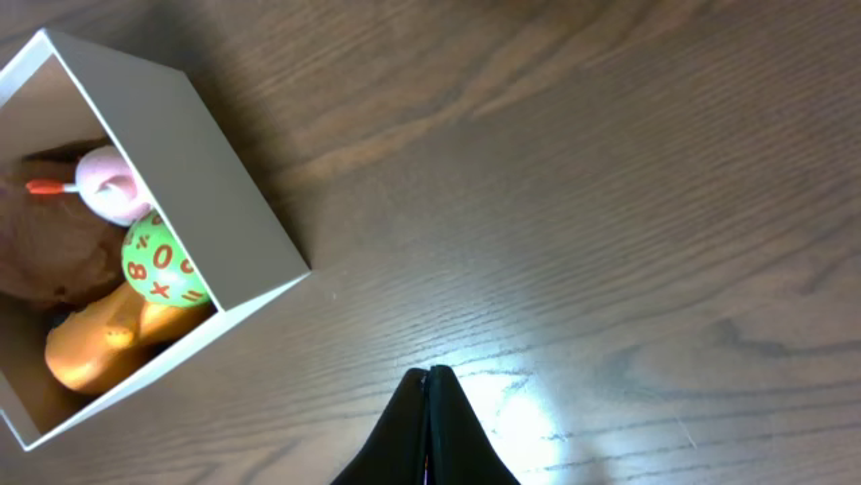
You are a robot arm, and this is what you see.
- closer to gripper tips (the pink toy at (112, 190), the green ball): green ball
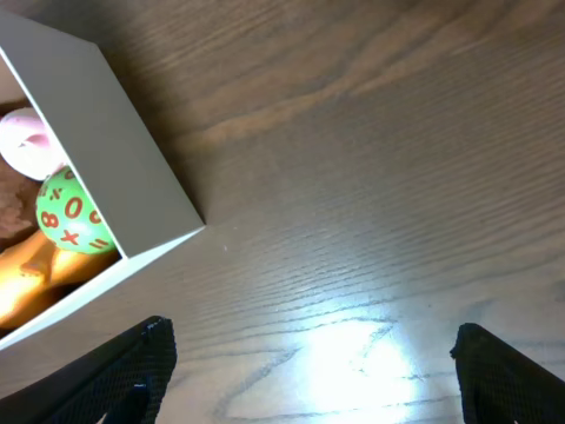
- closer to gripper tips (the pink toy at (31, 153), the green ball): green ball
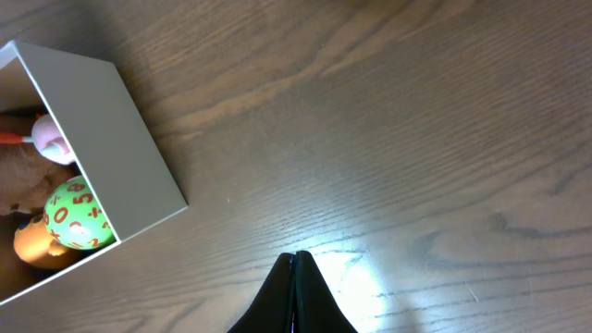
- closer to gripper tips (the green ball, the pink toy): green ball
